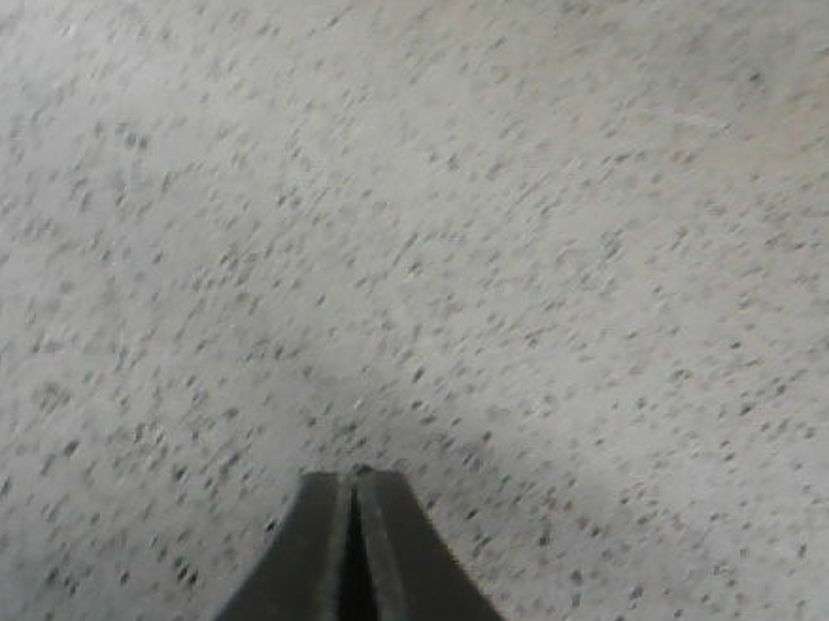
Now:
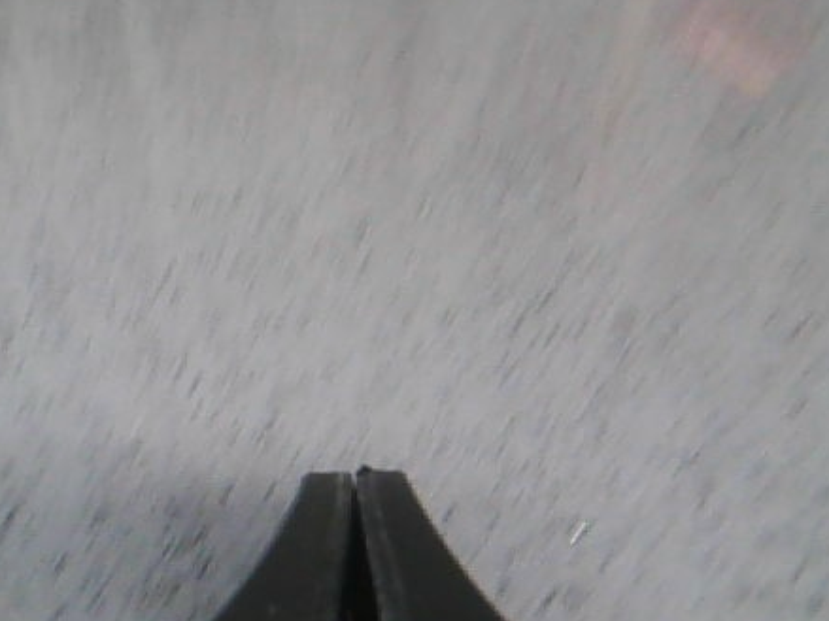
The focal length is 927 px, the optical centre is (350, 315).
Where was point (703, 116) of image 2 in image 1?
out of view
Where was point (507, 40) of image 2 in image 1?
[823, 40]
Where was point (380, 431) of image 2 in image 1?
[588, 483]
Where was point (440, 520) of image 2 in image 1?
[626, 597]
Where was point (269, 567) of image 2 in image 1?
on the gripper
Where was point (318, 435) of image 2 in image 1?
[527, 469]
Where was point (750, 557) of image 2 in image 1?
out of view
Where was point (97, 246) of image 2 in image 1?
[347, 183]
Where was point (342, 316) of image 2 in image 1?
[577, 340]
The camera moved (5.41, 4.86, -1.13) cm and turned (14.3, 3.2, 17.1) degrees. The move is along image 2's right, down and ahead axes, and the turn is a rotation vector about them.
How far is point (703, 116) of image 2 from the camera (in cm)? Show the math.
Same point in image 1: out of view, so can't triangulate
Estimated depth ≈ 30.1 cm
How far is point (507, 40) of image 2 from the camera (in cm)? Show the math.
Same point in image 1: (823, 40)
Lens distortion: small
With the camera's turn undone = (823, 40) rotated by (-14.3, -3.2, -17.1) degrees = (676, 171)
Shift in x = 676 - 507 = 169 px
Pixels from centre = 676 - 350 = 326 px
Depth = (focal length * move right - pixels from centre * move ahead) / shift = (927 * 5.41 - 326 * (-1.13)) / 169 = (5015.07 - (-368.38)) / 169 = 5383.45 / 169 = 31.9 cm
